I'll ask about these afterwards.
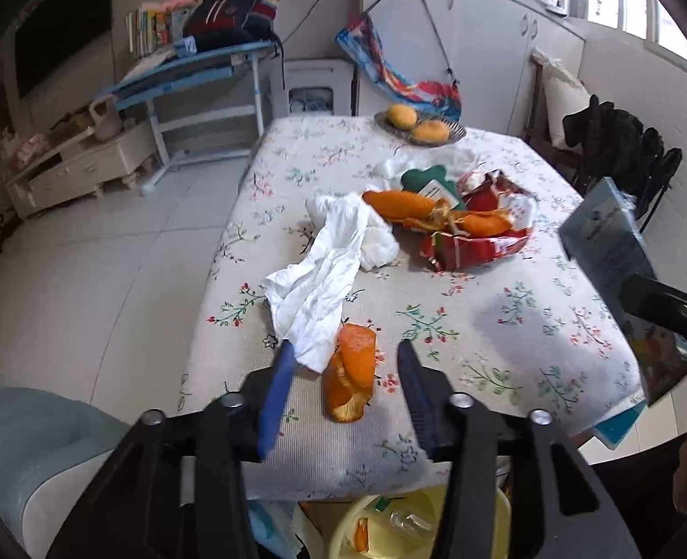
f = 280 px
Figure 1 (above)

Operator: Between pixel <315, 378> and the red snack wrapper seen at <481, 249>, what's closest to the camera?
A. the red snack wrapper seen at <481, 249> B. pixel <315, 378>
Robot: B.
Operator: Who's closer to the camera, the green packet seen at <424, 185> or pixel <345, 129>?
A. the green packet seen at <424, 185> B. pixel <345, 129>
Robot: A.
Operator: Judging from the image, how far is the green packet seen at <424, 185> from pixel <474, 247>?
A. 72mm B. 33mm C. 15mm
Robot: A.
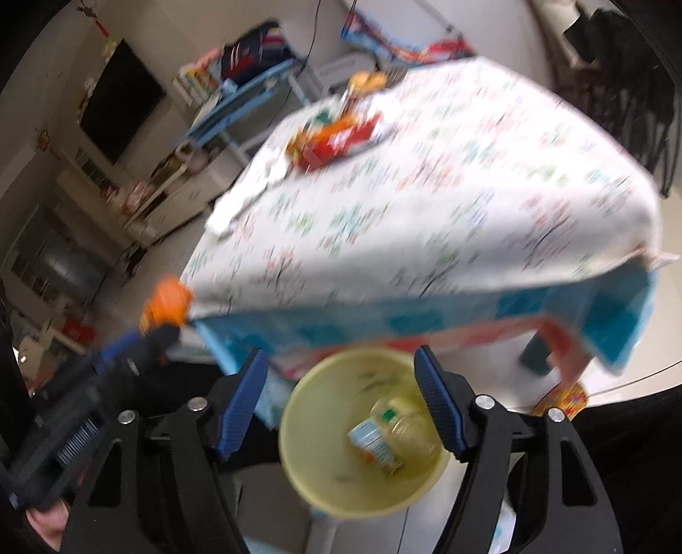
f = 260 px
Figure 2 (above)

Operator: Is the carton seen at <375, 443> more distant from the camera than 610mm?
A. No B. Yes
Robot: A.
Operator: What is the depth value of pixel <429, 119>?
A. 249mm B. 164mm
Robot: A.
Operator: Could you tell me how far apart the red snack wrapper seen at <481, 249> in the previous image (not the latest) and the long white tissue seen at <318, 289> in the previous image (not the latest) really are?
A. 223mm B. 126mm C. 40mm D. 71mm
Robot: B.
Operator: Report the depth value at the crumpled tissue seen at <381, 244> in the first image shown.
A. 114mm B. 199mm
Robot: B.
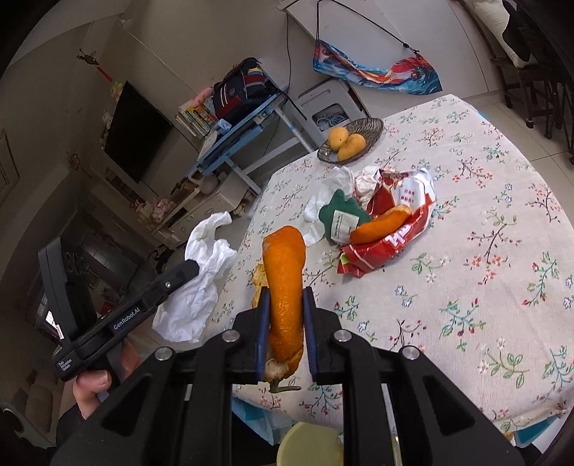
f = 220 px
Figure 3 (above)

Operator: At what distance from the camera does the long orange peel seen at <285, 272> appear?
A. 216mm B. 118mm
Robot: B.
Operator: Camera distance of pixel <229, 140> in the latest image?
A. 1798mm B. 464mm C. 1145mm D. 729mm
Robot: C.
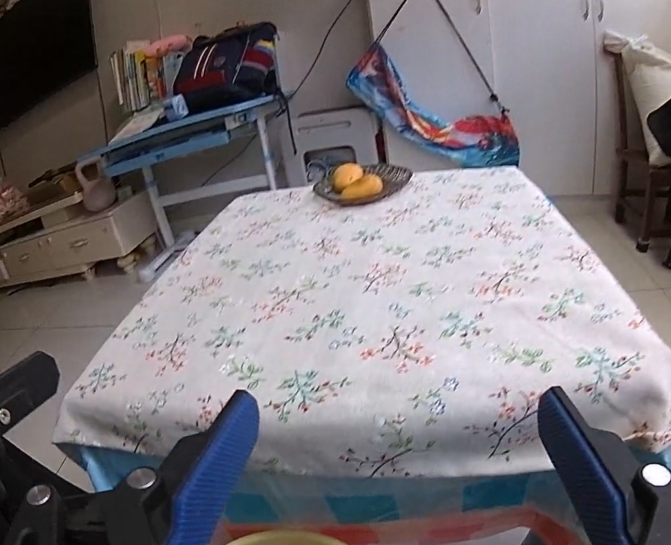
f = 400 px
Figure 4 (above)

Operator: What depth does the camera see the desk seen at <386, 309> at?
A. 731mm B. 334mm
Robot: B.
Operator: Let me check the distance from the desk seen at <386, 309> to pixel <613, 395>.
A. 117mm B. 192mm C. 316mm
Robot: B.
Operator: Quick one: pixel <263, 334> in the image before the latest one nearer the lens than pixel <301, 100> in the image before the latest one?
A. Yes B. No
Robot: A.
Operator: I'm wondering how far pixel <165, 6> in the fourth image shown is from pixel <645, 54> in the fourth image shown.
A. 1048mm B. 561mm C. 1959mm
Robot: C.
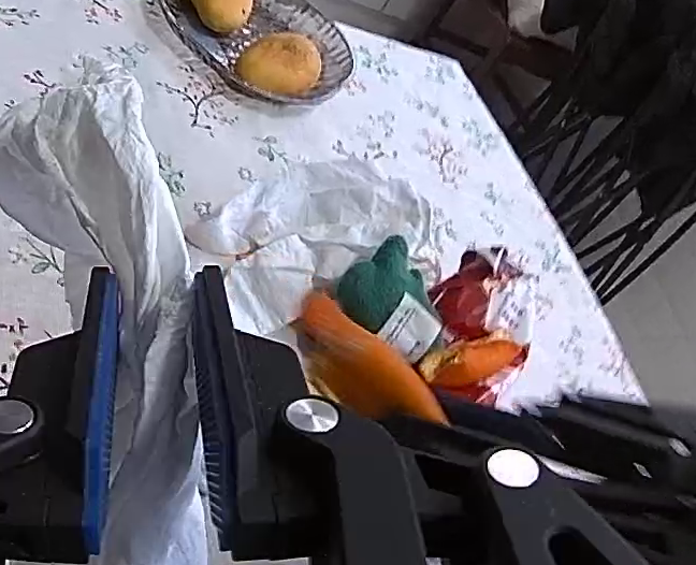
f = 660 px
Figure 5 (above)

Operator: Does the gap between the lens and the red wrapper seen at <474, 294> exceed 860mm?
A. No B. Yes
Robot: A.
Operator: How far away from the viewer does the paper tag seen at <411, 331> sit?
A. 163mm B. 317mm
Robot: B.
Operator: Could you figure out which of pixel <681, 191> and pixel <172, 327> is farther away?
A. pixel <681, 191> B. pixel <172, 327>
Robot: A.
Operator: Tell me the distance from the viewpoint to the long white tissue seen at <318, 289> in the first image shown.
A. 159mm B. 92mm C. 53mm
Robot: A.
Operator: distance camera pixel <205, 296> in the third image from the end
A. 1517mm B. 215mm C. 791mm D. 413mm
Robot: B.
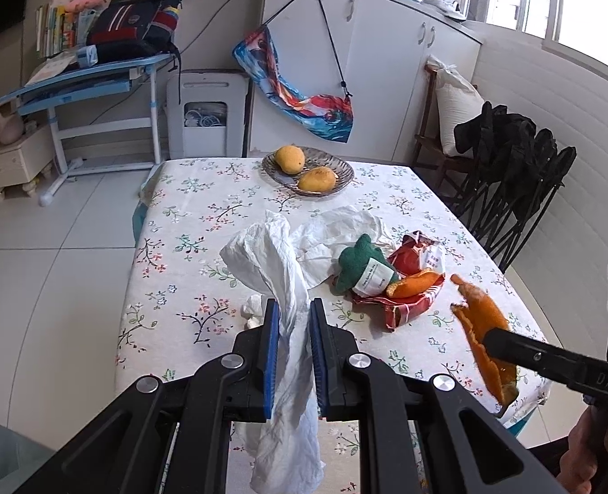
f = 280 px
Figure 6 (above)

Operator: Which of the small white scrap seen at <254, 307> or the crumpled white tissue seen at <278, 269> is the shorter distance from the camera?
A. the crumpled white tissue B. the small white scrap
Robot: A.
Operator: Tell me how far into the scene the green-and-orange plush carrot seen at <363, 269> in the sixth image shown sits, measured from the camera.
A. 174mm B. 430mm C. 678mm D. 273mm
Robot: D.
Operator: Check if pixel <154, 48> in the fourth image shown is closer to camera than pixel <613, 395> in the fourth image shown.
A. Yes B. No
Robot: B.
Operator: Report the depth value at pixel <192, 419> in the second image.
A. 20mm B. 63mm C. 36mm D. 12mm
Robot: B.
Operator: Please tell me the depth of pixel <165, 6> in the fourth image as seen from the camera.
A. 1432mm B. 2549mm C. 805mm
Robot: A.
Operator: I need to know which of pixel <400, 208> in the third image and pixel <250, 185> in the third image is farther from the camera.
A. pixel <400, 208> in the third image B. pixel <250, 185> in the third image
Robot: B.
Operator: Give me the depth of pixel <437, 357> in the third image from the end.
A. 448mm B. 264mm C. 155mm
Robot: B.
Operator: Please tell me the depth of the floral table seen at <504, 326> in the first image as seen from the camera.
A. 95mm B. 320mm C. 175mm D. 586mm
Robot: C.
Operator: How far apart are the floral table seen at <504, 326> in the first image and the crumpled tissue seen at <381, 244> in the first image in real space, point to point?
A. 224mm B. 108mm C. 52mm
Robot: B.
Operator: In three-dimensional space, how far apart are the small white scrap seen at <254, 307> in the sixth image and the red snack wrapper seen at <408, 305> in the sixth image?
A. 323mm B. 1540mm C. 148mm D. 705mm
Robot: C.
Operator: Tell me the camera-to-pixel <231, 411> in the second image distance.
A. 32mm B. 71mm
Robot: B.
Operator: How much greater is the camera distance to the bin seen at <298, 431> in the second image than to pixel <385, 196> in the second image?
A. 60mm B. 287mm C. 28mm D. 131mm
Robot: D.
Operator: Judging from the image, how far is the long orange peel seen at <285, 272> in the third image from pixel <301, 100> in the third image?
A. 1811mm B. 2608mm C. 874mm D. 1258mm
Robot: D.
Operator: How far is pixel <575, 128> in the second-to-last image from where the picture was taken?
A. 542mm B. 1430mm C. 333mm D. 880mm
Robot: B.
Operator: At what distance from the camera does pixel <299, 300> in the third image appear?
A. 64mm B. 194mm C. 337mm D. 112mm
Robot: D.
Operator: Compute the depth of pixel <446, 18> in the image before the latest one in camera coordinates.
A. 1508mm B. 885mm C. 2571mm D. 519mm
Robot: A.
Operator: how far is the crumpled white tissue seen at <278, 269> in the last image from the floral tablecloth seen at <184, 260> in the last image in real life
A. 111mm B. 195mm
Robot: B.
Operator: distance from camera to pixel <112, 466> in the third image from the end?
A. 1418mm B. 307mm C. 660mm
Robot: B.
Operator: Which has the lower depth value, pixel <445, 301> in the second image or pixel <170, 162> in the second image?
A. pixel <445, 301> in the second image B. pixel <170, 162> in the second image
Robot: A.
